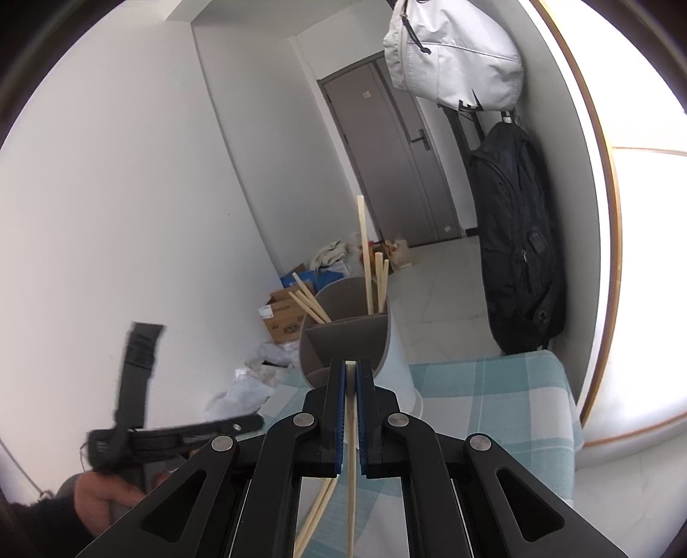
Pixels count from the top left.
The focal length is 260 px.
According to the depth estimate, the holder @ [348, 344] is 11.4 in from the camera.
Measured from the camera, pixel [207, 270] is 43.4 in away.
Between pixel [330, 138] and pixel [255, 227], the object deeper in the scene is pixel [330, 138].
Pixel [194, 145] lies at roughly 40.7 in from the camera.
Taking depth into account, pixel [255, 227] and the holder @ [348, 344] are 51.3 in apart.
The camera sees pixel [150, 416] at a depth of 29.4 in.
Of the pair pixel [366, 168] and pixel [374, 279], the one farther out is pixel [366, 168].
